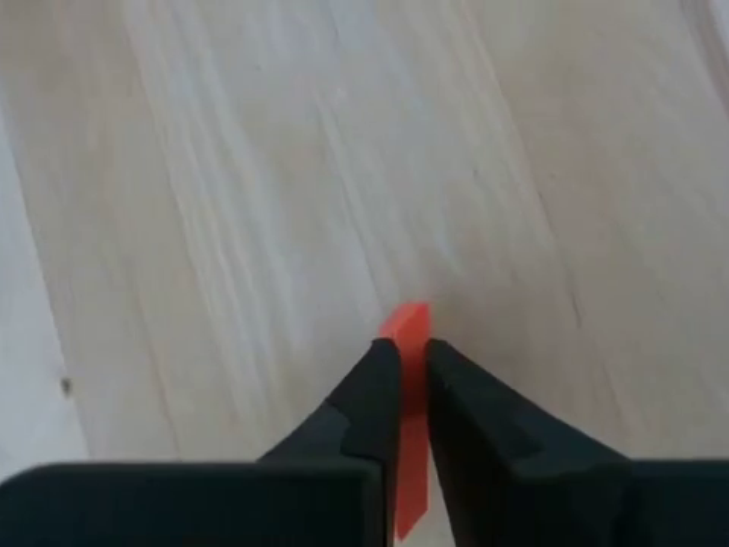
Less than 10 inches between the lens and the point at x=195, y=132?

Yes

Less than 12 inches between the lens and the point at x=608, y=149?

Yes

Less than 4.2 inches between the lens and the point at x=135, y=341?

No

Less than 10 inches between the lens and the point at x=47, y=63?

Yes

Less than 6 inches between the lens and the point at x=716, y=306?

Yes

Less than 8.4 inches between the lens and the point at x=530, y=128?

Yes

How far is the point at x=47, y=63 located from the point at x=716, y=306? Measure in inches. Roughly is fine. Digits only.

8

